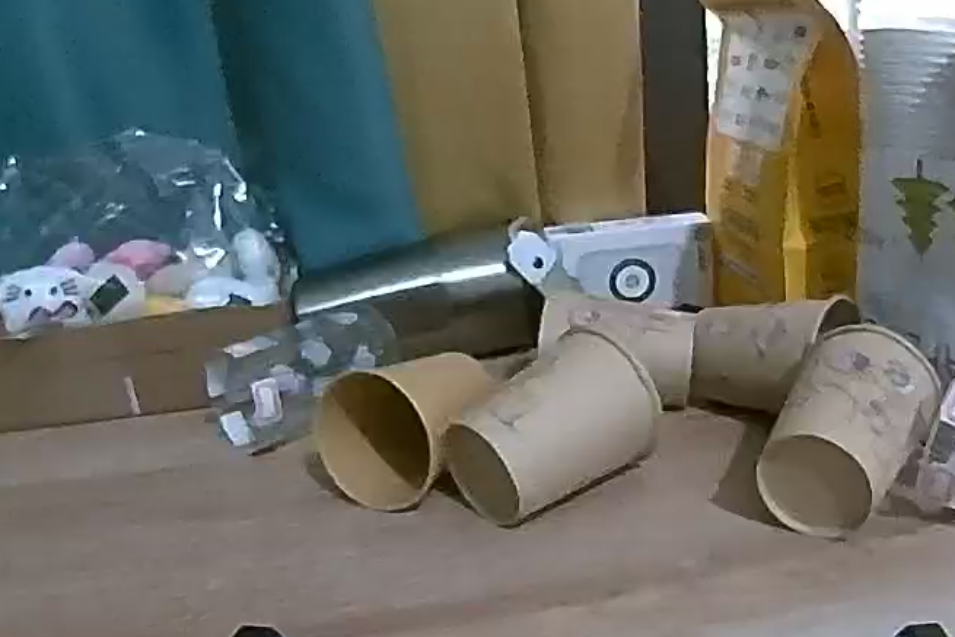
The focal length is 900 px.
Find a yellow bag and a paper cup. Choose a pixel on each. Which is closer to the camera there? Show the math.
Yellow bag: at (785, 131), depth ≈ 48.5 cm
Paper cup: at (573, 420), depth ≈ 40.5 cm
Comparison: 40.5 < 48.5
Closer: paper cup
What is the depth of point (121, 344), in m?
0.52
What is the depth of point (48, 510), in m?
0.43
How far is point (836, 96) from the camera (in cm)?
47.3
